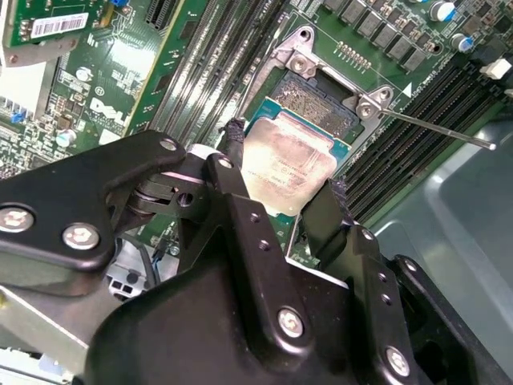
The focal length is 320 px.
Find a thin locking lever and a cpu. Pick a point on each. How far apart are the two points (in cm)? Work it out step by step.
Thin locking lever: pixel (438, 129), depth ~ 13.7 cm
Cpu: pixel (292, 153), depth ~ 13.9 cm
Gap across the image ~ 6.4 cm
Depth gap = 13.9 - 13.7 = 0.2 cm
Distance = sqrt(gap across the image**2 + depth gap**2) = sqrt(6.4**2 + 0.2**2) = 6.4 cm
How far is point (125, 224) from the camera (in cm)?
9.7
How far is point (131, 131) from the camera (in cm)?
16.9
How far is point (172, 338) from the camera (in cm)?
5.5
